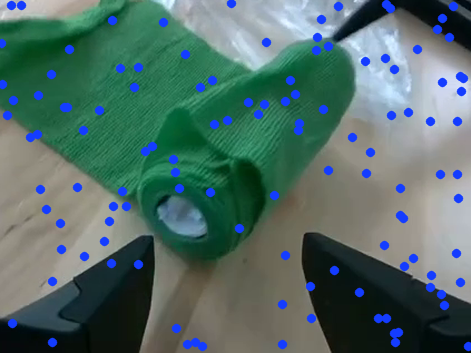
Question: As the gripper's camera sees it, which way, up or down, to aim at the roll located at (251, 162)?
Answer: Up

